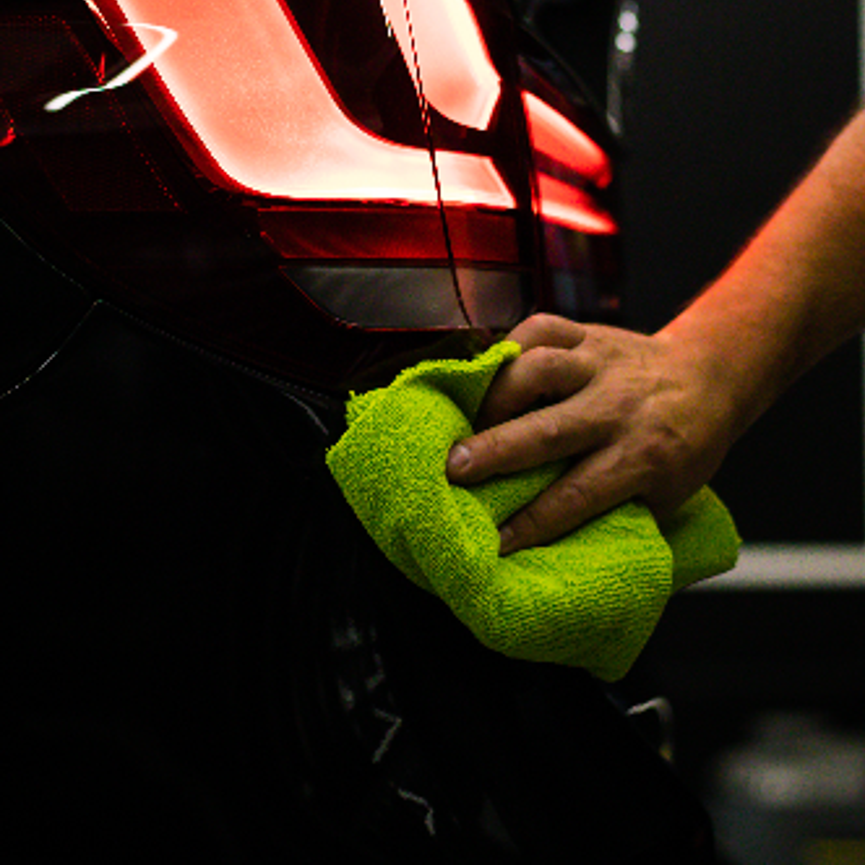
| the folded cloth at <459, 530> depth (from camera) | 38 in. |
